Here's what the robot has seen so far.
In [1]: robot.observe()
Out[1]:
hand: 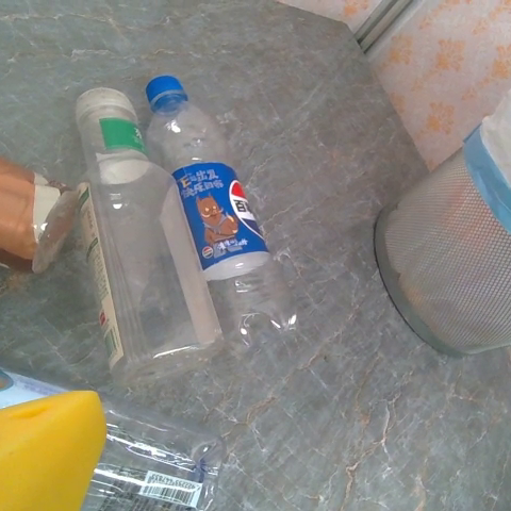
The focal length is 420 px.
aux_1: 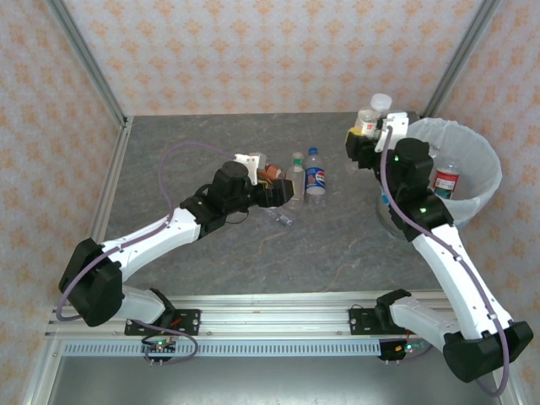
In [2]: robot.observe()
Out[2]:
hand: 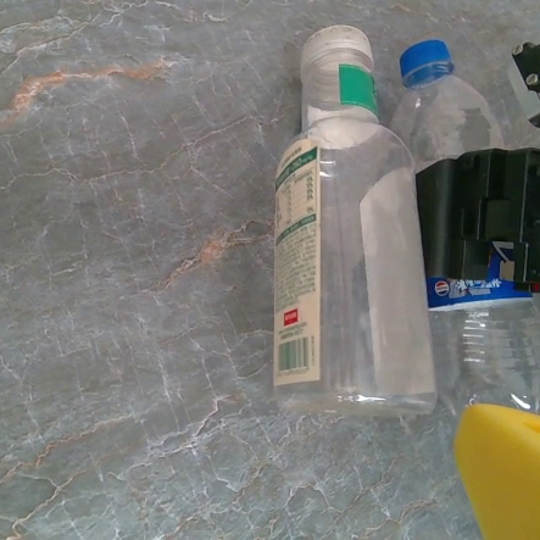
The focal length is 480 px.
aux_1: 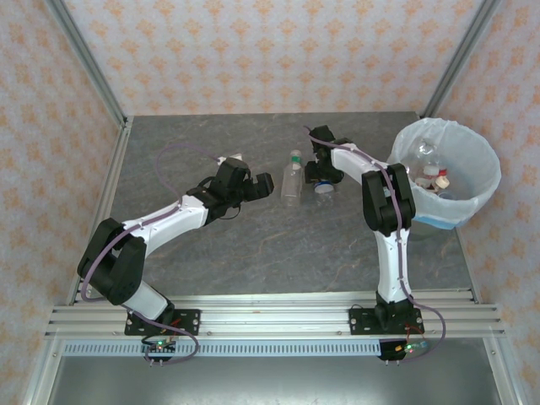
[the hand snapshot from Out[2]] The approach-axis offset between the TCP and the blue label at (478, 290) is 14 centimeters.
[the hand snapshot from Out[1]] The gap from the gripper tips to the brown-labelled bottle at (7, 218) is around 20 centimeters.
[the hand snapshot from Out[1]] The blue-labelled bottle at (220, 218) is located 22 centimeters from the end effector's fingertips.
